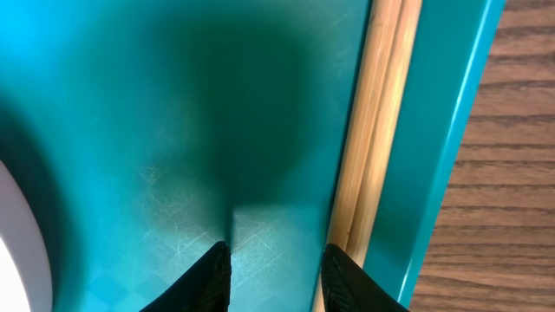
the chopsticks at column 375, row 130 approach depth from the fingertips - 1 cm
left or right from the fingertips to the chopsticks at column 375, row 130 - right
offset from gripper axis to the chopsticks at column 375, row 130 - right 3 cm, up 4 cm
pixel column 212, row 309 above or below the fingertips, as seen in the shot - below
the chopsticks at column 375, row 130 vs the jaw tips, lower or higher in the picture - higher
